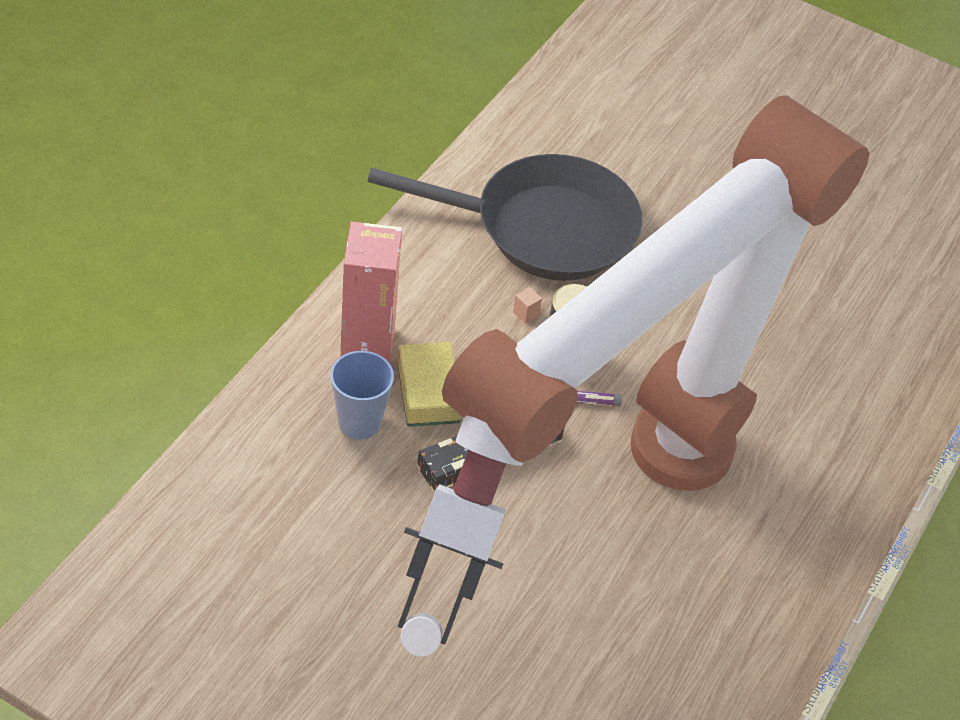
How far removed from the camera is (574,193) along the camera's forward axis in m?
2.598

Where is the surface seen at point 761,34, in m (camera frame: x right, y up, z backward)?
(0.472, 0.546, -2.879)

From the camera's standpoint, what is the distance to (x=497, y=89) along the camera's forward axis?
397.8cm

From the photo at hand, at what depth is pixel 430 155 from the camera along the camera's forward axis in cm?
382.1

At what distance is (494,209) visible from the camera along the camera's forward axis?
8.360ft

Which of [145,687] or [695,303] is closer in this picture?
[145,687]

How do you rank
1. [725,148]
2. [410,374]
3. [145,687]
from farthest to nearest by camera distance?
[725,148] → [410,374] → [145,687]

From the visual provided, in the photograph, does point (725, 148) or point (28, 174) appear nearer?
point (725, 148)

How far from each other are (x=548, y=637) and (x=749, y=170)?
0.622 m

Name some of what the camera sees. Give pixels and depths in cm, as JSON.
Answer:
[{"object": "block", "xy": [527, 305], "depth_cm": 240.4}, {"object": "cylinder", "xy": [421, 634], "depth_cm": 196.9}]

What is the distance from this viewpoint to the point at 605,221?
2566 millimetres

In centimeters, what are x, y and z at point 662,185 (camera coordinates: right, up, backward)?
(28.0, 26.8, -263.1)

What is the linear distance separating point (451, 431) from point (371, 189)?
152.6 centimetres

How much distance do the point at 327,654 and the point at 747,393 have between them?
61.9 cm

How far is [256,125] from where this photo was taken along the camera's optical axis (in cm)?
383.4

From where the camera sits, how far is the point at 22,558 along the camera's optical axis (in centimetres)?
308.1

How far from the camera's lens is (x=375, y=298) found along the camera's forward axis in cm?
224.0

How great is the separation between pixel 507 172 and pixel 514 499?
56.7 cm
